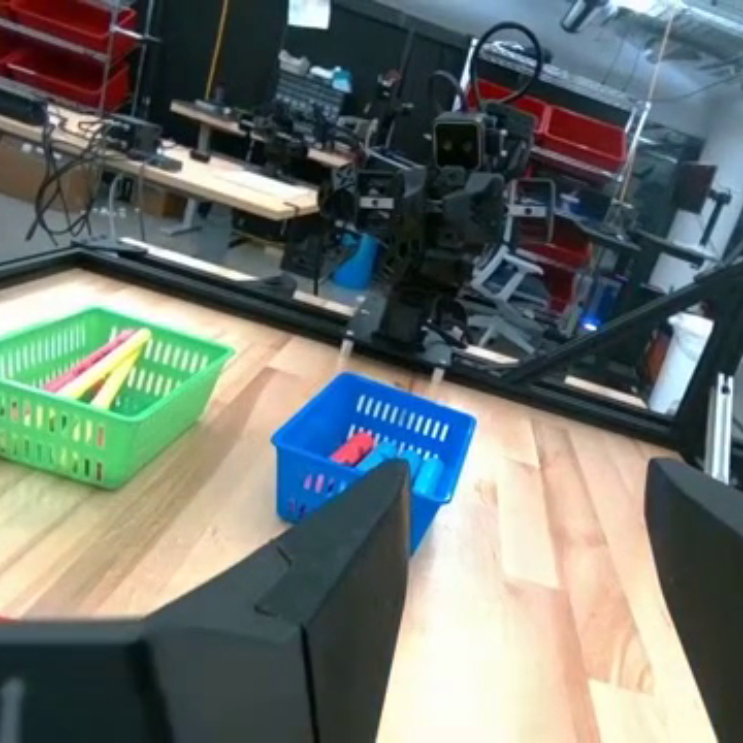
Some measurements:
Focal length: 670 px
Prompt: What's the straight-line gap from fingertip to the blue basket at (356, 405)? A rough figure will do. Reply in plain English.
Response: approx 443 millimetres

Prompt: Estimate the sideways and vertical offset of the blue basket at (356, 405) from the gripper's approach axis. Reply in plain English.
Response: Move 107 millimetres to the left and 149 millimetres down.

